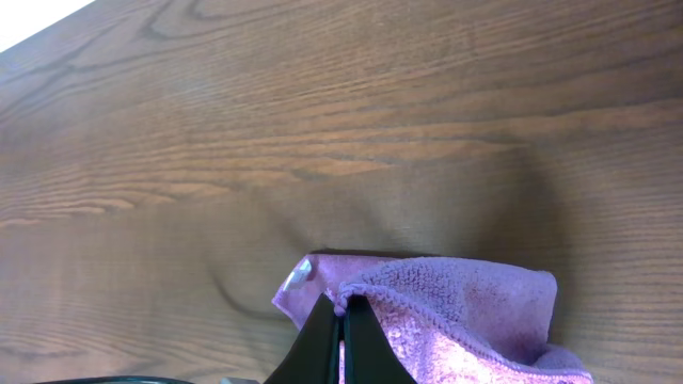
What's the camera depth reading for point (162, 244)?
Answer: 41.1 centimeters.
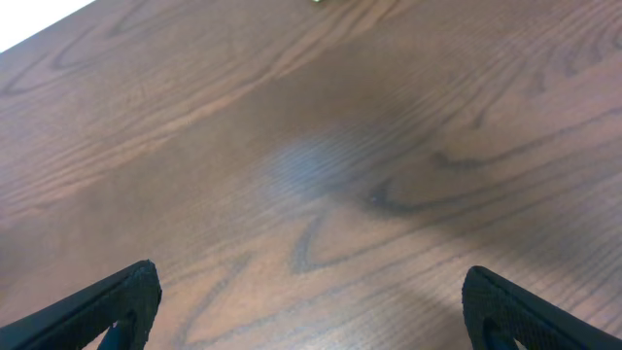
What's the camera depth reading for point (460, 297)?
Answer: 26.3 centimeters.
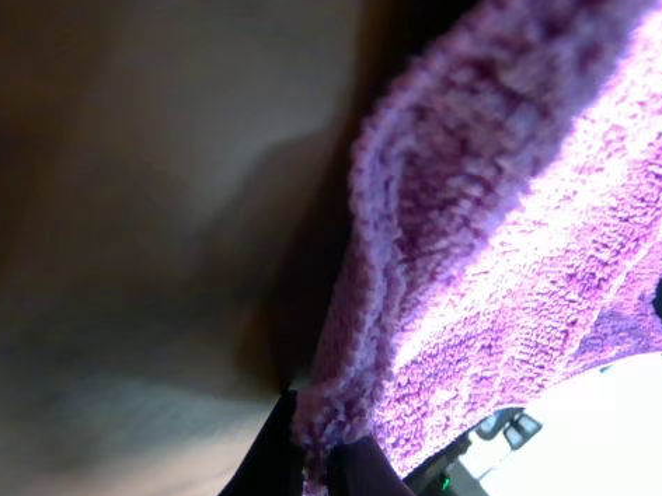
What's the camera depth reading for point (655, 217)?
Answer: 17.4 centimeters.
